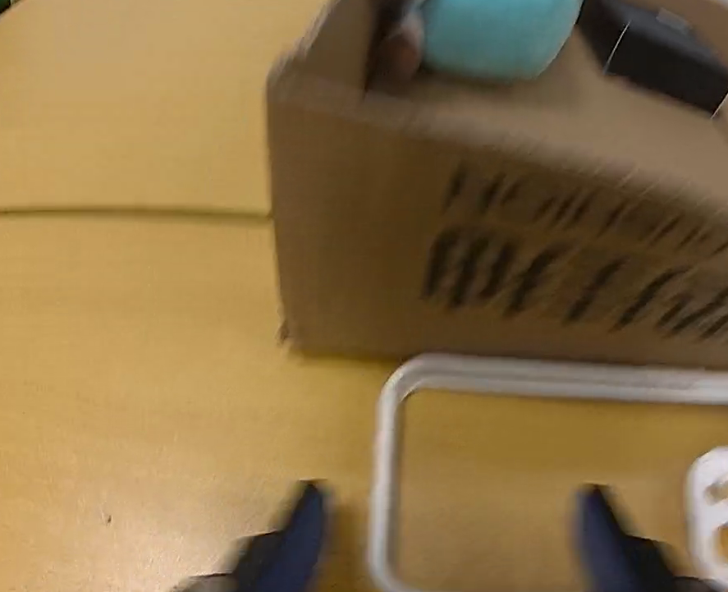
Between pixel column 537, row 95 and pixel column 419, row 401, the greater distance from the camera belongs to pixel column 537, row 95.
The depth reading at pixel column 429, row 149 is 91 millimetres.
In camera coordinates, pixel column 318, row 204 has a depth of 109 millimetres.
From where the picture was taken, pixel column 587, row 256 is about 107 millimetres away.
